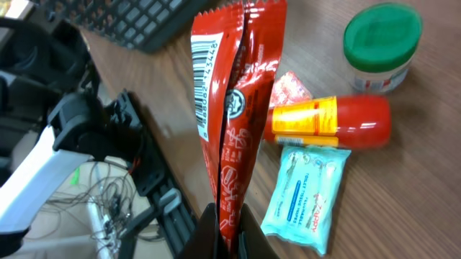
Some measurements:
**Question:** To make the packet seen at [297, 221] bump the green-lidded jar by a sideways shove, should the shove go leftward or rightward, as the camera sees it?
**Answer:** rightward

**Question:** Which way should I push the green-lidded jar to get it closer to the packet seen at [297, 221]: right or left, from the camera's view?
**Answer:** left

